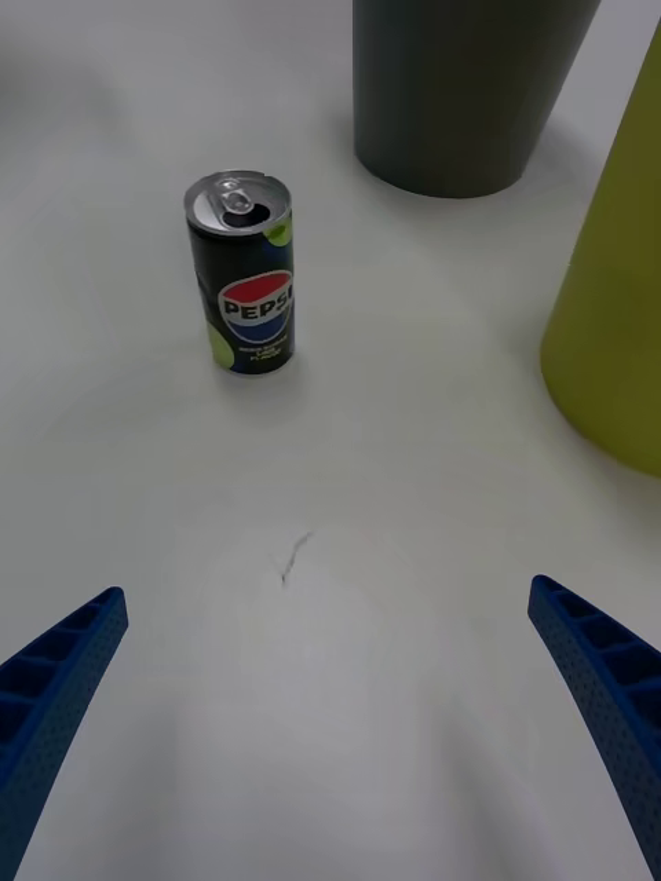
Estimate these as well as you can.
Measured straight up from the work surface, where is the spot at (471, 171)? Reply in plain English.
Its height is 0.027 metres.
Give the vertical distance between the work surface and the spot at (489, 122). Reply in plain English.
Its height is 0.065 metres.
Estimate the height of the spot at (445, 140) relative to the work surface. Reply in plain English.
Its height is 0.049 metres.
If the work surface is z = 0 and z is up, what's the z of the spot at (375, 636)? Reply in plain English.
Its height is 0.000 metres.
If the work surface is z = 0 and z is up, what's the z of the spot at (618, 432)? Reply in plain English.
Its height is 0.021 metres.
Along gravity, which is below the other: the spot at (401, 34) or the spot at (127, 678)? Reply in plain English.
It's the spot at (127, 678).
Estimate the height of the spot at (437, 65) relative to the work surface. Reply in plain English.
It's 0.098 metres up.
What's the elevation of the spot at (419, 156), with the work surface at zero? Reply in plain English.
It's 0.032 metres up.
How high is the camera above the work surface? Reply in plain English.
The camera is at 0.249 metres.
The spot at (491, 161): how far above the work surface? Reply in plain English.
Its height is 0.034 metres.
